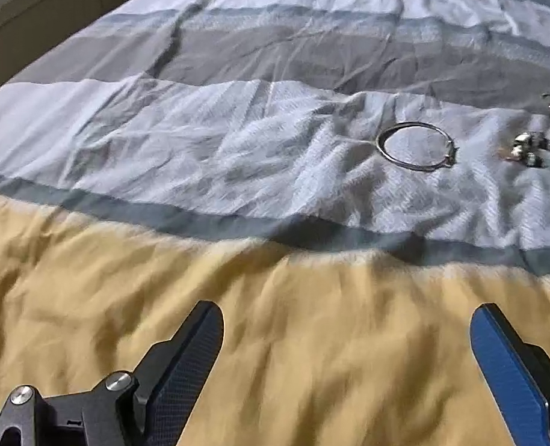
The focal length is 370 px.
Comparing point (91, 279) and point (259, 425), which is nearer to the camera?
point (259, 425)

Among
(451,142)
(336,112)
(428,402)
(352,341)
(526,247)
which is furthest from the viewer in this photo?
(336,112)

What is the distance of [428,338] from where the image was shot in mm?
186

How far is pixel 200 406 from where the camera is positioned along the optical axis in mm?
184

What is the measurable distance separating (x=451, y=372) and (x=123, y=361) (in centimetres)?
19.2

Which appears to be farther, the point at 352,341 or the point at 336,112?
the point at 336,112

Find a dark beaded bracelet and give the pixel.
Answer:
[544,155]

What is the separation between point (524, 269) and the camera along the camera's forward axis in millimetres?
211

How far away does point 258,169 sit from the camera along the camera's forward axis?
288mm

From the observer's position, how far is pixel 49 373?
0.20 m

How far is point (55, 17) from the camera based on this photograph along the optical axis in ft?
3.43

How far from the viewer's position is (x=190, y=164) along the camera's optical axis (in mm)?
298

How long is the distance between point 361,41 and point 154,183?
0.33 meters

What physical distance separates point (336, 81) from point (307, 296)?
25.0cm

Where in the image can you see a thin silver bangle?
[414,145]

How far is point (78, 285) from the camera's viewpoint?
0.787 ft

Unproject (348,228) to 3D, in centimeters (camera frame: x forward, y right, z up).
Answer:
(24.6, 4.9, -0.4)

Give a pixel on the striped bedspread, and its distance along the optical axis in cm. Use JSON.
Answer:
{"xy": [277, 255], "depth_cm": 23.8}

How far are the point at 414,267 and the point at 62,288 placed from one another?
0.25 metres

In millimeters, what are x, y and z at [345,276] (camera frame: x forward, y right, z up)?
(222, 42, -33)
